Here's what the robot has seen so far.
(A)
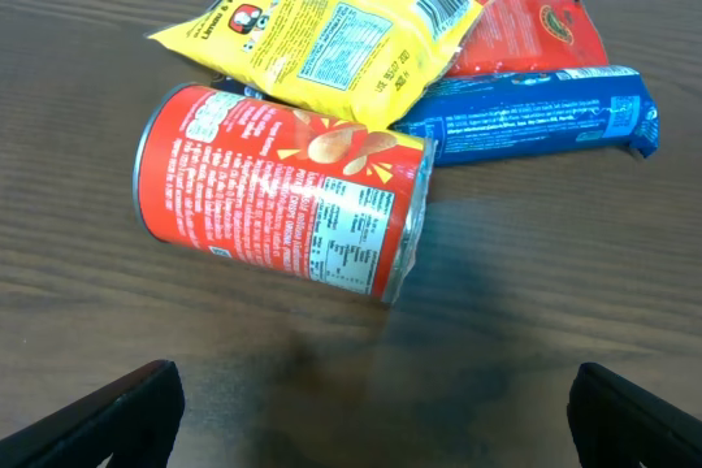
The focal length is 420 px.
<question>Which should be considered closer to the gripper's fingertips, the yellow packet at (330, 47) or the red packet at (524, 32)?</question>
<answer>The yellow packet</answer>
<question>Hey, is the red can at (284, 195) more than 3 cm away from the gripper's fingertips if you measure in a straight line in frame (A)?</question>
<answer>Yes</answer>
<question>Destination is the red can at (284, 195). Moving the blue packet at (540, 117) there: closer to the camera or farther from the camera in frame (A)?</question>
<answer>Closer</answer>
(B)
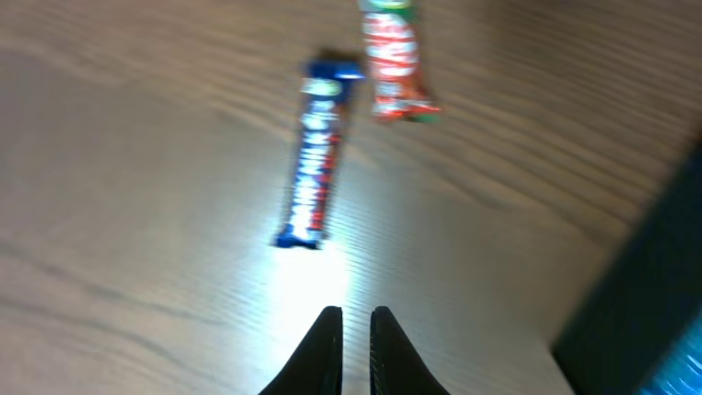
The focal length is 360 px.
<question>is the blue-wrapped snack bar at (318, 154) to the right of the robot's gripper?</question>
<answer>No</answer>
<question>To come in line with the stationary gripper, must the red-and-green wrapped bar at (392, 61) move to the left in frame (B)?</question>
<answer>Yes</answer>
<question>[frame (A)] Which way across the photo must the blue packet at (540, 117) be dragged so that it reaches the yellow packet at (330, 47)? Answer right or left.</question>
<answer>Left</answer>
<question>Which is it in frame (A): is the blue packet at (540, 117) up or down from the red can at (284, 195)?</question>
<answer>Up</answer>
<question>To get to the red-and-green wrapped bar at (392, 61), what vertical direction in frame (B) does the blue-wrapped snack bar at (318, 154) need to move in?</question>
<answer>Up</answer>
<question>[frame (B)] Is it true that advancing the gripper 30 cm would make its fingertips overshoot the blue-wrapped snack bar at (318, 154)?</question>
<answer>Yes</answer>
